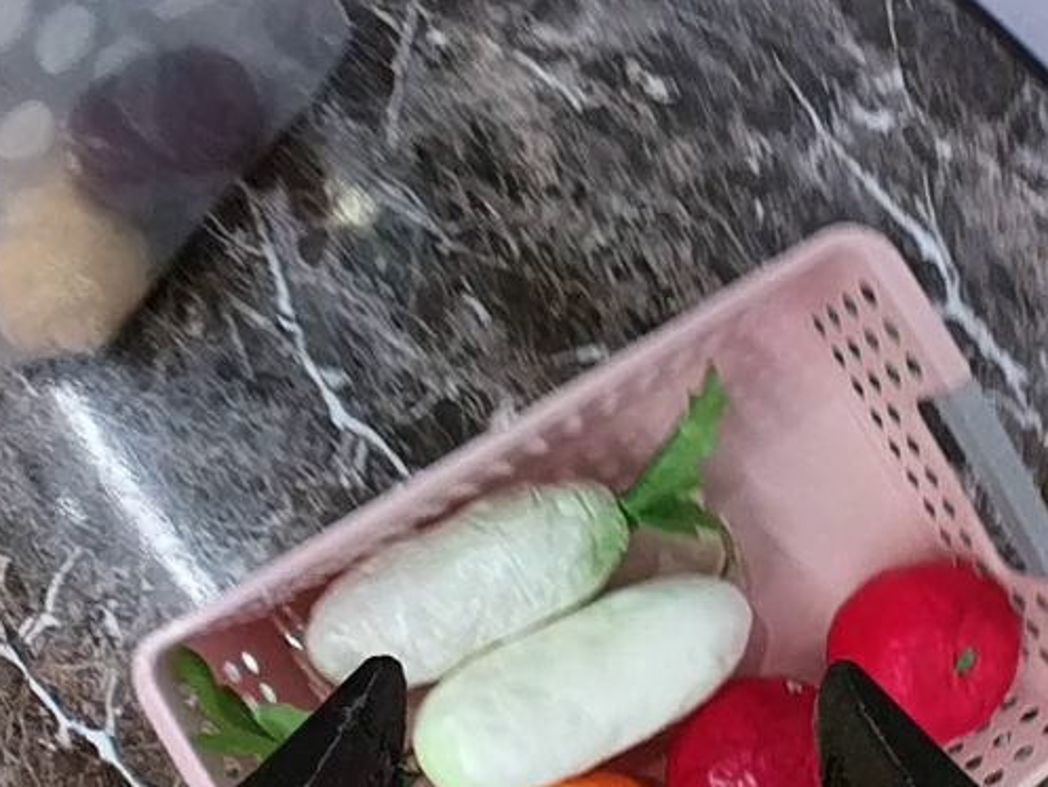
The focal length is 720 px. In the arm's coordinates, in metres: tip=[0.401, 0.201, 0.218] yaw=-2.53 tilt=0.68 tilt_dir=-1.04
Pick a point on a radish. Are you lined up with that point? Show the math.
Radish: at (583, 688)
Going straight down, the gripper lands at: (585, 583)
Error right in the picture ≈ -0.001 m
Error up in the picture ≈ -0.036 m
Picture right, in the arm's axes = (cos(yaw), sin(yaw)) = (cos(-2.53), sin(-2.53)) = (-0.819, -0.574)
Picture up, in the arm's axes = (-sin(yaw), cos(yaw)) = (0.574, -0.819)
Move = error right * picture right + error up * picture up = -0.001 * (-0.819, -0.574) + (-0.036) * (0.574, -0.819) = (-0.020, 0.030) m
New position = tip + move = (0.401, 0.201) + (-0.020, 0.030) = (0.381, 0.231) m
Distance to move = sqrt((-0.020)^2 + 0.030^2) = 0.036 m
Lined up (within 0.02 m)? 0.036 >= 0.02, so no
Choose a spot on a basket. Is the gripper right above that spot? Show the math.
Basket: at (861, 427)
Going straight down, the gripper lands at: (585, 583)
Error right in the picture ≈ 0.116 m
Error up in the picture ≈ 0.056 m
Picture right, in the arm's axes = (cos(yaw), sin(yaw)) = (cos(-2.53), sin(-2.53)) = (-0.819, -0.574)
Picture up, in the arm's axes = (-sin(yaw), cos(yaw)) = (0.574, -0.819)
Move = error right * picture right + error up * picture up = 0.116 * (-0.819, -0.574) + 0.056 * (0.574, -0.819) = (-0.063, -0.112) m
New position = tip + move = (0.401, 0.201) + (-0.063, -0.112) = (0.338, 0.089) m
Distance to move = sqrt((-0.063)^2 + (-0.112)^2) = 0.129 m
Lined up (within 0.02 m)? 0.129 >= 0.02, so no
